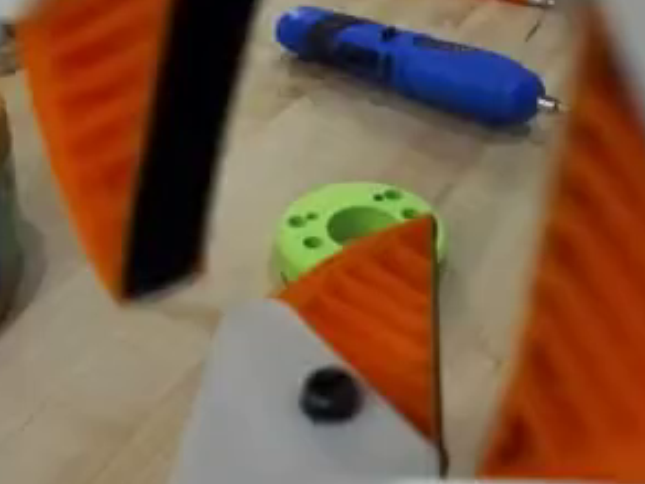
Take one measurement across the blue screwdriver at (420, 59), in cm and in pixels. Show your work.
Physical size ~ 4.3 cm
Edge pixels: (409, 95), (428, 36)
Size in pixels = sqrt((428 - 409)**2 + (95 - 36)**2) = 62 px
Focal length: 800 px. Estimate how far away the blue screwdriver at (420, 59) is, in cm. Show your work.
Distance from the camera = focal length * physical size / size in pixels = 800 * 4.3 / 62 = 55.5 cm
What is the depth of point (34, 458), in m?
0.32
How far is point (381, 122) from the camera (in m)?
0.55
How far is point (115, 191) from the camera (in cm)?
16.5
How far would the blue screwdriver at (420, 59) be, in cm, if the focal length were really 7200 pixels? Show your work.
Distance from the camera = focal length * physical size / size in pixels = 7200 * 4.3 / 62 = 499.4 cm
